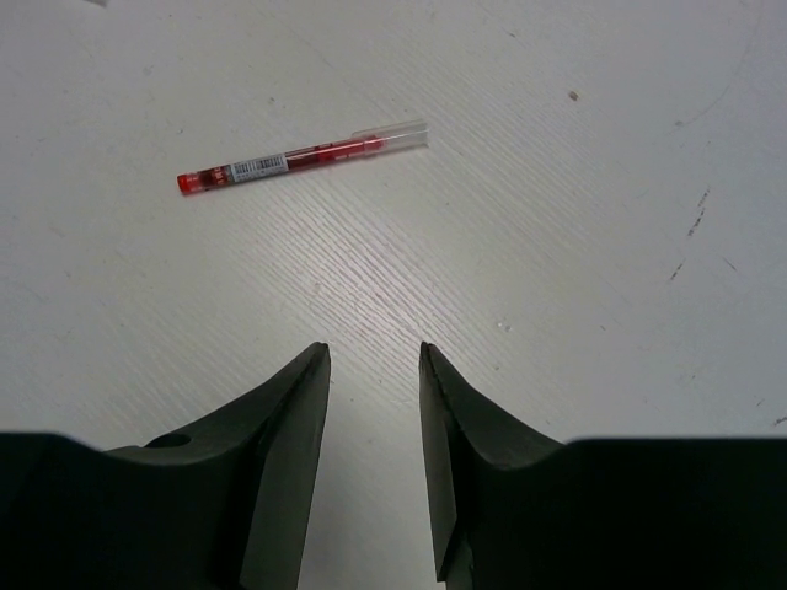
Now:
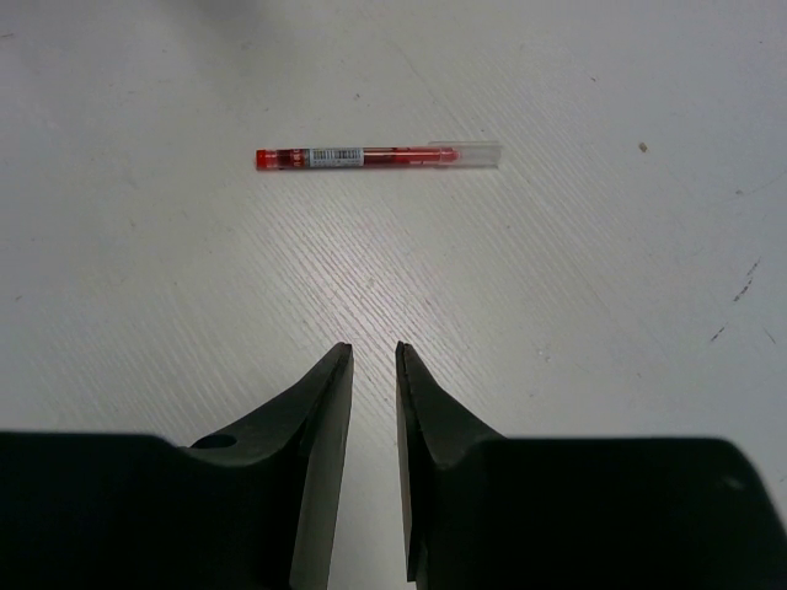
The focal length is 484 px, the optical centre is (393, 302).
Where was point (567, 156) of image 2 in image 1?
[496, 120]
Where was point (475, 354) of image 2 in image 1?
[434, 338]
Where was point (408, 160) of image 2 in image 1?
[333, 156]
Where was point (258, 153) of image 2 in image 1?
[180, 178]
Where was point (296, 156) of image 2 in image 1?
[219, 174]
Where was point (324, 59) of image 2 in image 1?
[230, 68]
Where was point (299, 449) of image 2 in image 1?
on the gripper
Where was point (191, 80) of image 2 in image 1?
[98, 116]
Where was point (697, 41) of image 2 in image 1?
out of view
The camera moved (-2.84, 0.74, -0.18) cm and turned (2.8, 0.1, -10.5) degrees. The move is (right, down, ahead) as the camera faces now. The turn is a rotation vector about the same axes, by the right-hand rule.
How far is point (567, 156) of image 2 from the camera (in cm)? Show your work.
In image 1: (496, 120)
Lens distortion: small
Corrected for the turn = (496, 120) rotated by (-2.8, -0.1, 10.5) degrees = (522, 168)
Parallax in x = 522 - 567 = -45 px
Pixels from centre = 522 - 393 = 129 px
Depth = (focal length · move right - pixels from centre · move ahead) / parallax = (484 · (-2.84) - 129 · (-0.18)) / (-45) = (-1374.56 - (-23.22)) / (-45) = -1351.34 / (-45) = 30.0 cm
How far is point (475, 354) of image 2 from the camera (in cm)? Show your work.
In image 1: (434, 338)
Lens distortion: small
Corrected for the turn = (434, 338) rotated by (-2.8, -0.1, 10.5) degrees = (424, 369)
Parallax in x = 424 - 475 = -51 px
Pixels from centre = 424 - 393 = 31 px
Depth = (focal length · move right - pixels from centre · move ahead) / parallax = (484 · (-2.84) - 31 · (-0.18)) / (-51) = (-1374.56 - (-5.58)) / (-51) = -1368.98 / (-51) = 26.8 cm
